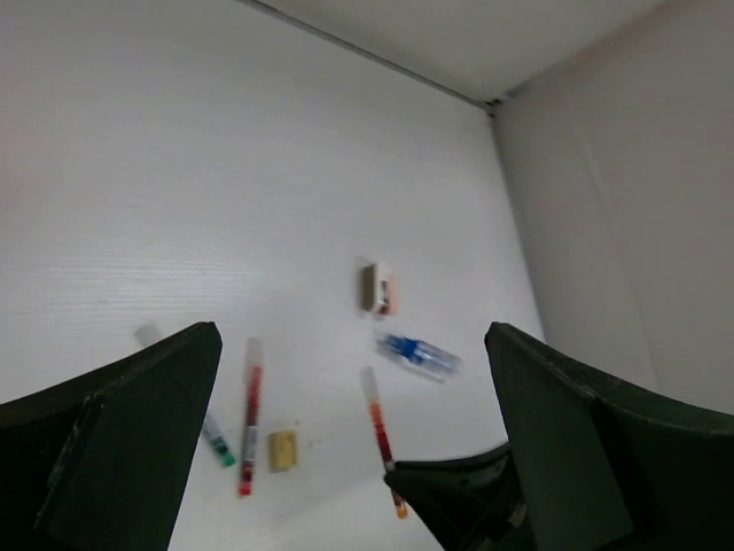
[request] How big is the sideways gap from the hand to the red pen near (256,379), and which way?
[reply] 102 mm to the left
